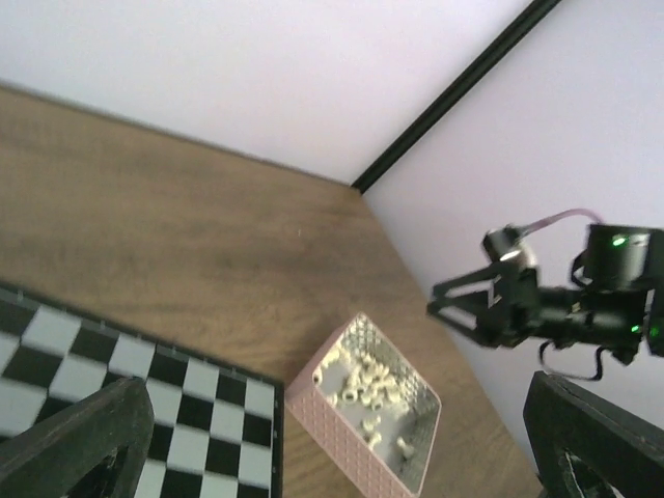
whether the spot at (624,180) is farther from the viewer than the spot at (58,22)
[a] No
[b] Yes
[b]
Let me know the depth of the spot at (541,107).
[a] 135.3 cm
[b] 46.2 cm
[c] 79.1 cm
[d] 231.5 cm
[c]
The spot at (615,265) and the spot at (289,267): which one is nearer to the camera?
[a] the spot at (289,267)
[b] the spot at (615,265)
[b]
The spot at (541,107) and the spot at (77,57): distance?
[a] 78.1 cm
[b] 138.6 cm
[a]
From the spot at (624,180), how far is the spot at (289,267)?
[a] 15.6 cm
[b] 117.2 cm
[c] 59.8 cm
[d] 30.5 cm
[c]
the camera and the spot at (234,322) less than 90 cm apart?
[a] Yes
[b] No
[a]
